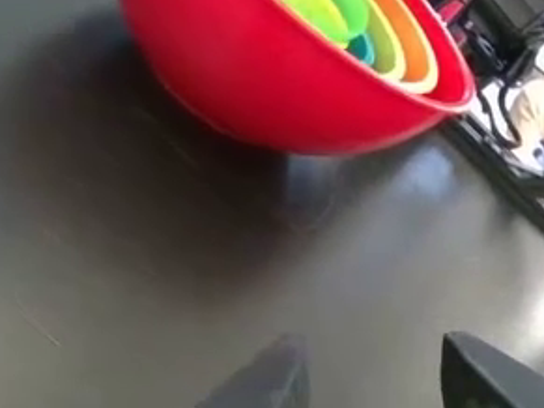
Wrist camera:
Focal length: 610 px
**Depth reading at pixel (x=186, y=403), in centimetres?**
24.3 centimeters

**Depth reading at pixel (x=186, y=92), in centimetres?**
34.7 centimeters

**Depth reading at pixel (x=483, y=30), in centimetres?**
63.0 centimeters

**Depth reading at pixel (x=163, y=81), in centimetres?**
36.1 centimeters

